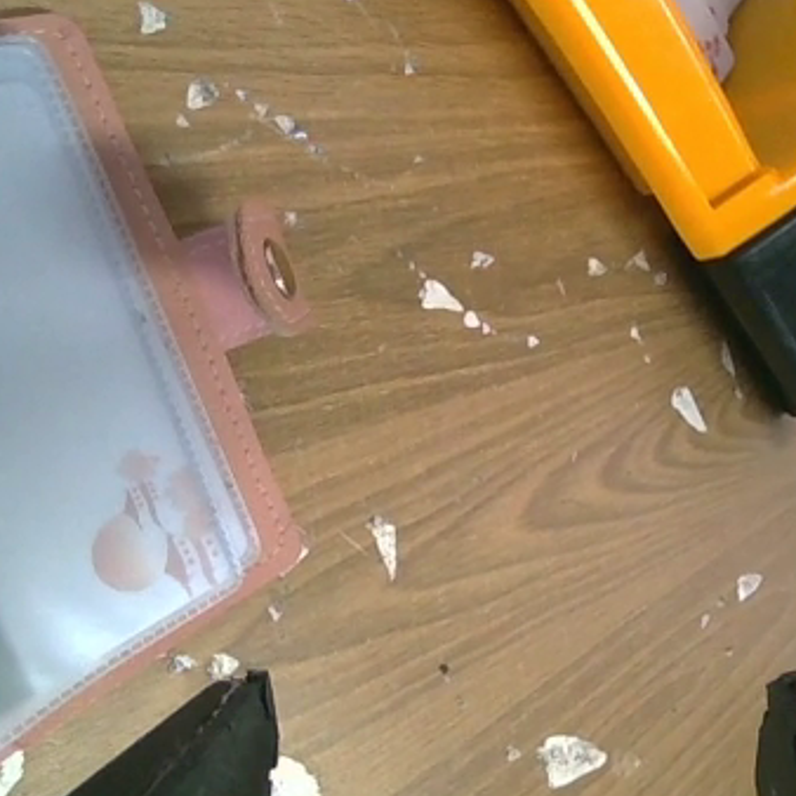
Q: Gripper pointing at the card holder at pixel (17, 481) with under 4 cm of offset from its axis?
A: no
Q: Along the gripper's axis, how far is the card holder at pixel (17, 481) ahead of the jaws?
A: It's 46 mm.
